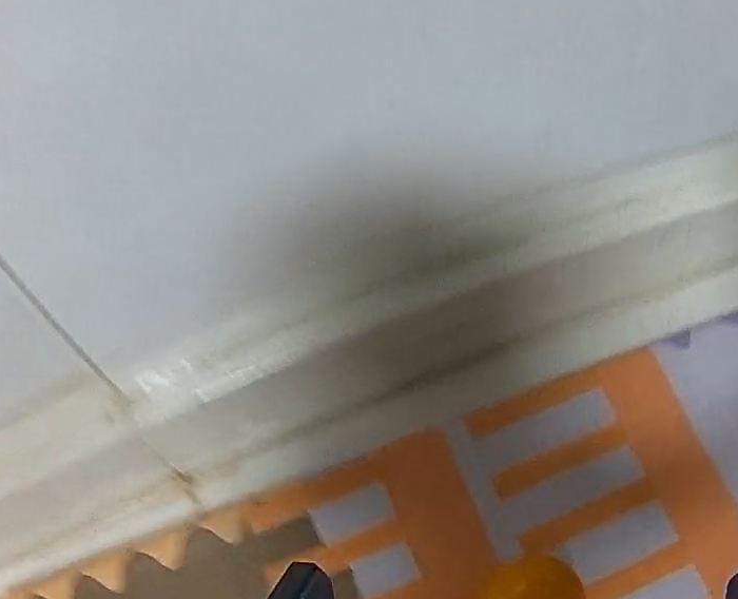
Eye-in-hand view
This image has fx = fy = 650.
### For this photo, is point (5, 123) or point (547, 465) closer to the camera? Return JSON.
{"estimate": "point (5, 123)"}

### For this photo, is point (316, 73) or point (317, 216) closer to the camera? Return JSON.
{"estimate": "point (316, 73)"}

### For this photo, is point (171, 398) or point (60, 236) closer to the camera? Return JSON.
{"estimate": "point (60, 236)"}

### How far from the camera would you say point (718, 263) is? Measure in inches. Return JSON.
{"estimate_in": 9.8}

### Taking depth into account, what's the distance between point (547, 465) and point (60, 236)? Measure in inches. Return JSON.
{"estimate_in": 7.0}

